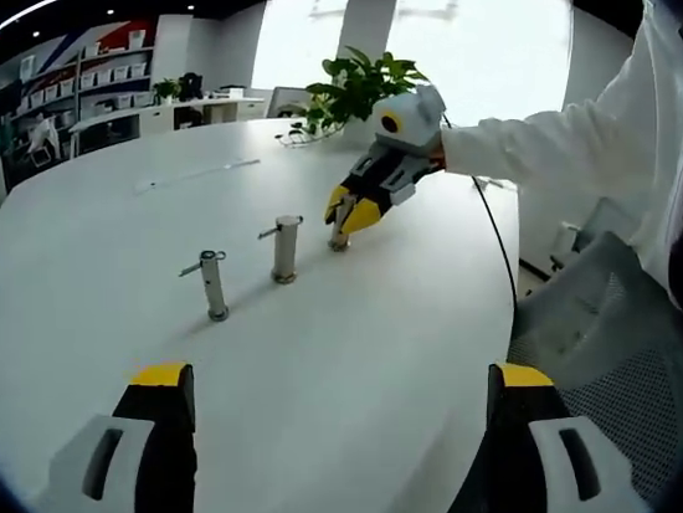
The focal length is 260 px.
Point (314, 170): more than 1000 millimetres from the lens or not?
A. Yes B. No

B

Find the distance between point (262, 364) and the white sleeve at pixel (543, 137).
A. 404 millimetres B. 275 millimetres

A

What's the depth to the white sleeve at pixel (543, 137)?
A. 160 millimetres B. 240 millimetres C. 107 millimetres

B

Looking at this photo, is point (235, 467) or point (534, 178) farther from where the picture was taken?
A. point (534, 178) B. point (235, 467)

A

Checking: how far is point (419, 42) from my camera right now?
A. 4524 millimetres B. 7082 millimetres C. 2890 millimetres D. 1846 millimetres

D

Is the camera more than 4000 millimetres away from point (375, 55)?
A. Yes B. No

B

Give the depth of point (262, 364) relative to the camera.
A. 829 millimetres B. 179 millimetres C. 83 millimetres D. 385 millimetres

B

